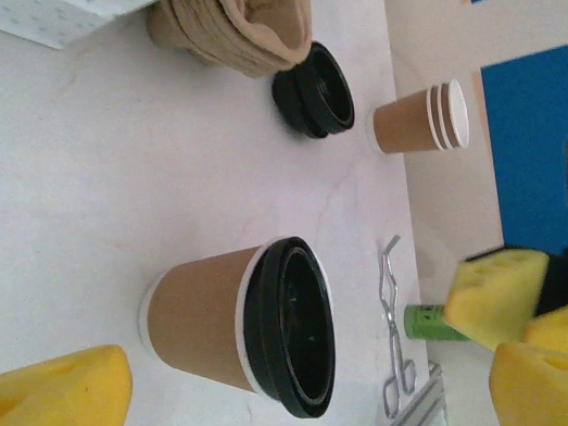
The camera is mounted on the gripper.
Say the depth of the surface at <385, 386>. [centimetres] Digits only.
52.9

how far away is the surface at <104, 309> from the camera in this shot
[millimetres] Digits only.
242

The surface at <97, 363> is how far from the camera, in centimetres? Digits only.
8.4

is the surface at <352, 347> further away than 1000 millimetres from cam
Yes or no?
no

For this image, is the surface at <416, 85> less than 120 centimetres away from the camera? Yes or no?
yes

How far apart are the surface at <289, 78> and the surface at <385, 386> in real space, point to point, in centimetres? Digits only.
38.7

